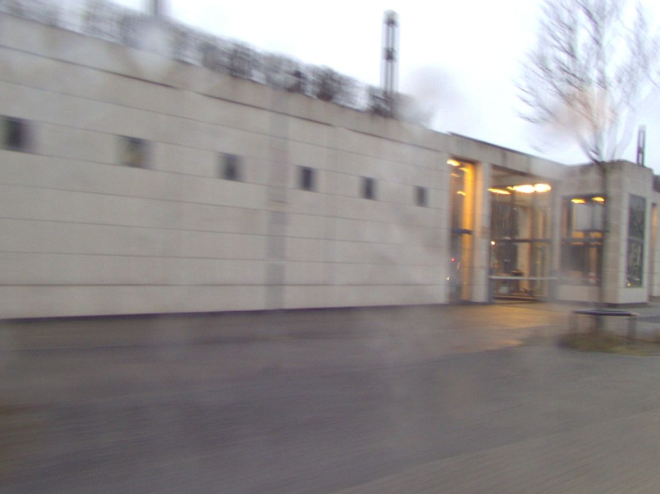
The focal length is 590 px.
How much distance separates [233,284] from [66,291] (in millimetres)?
3942

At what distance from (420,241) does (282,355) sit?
36.0 ft

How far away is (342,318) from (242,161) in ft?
14.1

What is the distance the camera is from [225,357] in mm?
8249

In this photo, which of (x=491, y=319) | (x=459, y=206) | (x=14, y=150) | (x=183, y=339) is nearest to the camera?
(x=183, y=339)

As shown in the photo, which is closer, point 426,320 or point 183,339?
point 183,339

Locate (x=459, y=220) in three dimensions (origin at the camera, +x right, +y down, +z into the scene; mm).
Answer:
(4403, -881, 20775)

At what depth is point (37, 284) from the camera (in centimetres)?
1095

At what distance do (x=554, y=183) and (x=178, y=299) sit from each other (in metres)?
18.4

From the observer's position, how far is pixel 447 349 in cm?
1004

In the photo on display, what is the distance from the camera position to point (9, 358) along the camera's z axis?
7298 millimetres

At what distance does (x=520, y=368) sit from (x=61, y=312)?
8389mm

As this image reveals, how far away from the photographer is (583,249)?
24.9 meters

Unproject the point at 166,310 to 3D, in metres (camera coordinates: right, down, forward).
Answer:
(-3.60, 1.35, 12.84)

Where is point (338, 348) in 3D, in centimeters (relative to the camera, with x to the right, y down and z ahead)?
(13, 158, 949)

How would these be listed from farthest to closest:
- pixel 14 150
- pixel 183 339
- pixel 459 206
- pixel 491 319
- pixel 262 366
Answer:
pixel 459 206
pixel 491 319
pixel 14 150
pixel 183 339
pixel 262 366

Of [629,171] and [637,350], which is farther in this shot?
[629,171]

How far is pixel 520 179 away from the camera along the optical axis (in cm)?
2686

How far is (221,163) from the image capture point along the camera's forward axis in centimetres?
1384

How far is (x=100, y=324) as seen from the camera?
11.2 metres

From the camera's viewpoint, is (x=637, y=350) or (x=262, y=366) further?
(x=637, y=350)

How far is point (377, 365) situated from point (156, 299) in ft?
20.7

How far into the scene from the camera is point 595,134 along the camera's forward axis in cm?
1212
